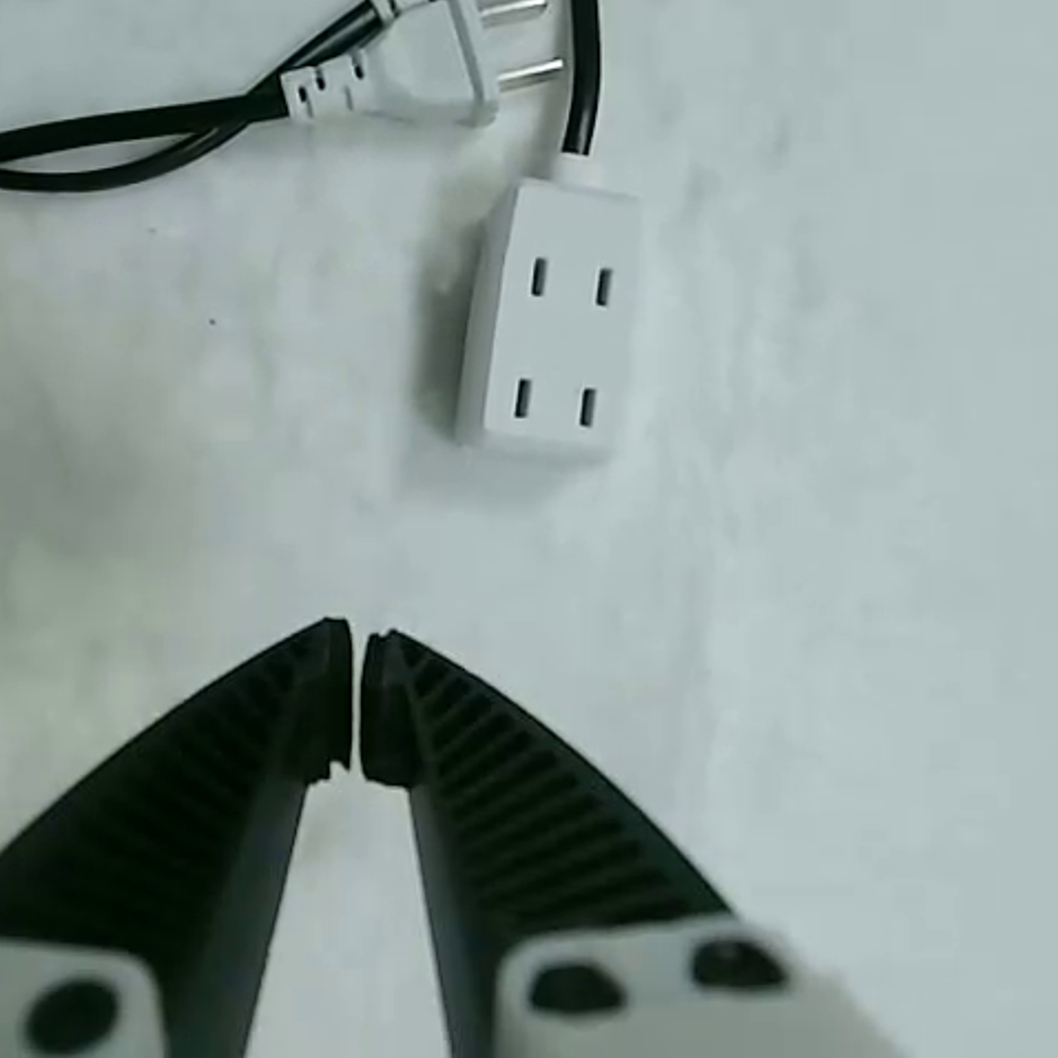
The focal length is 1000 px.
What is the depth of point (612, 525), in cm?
20.1
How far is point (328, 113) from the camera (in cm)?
18.7
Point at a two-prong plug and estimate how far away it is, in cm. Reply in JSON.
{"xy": [381, 78], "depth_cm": 18.5}
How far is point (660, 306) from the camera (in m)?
0.201
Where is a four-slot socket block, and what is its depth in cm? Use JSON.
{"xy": [545, 315], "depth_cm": 17.8}
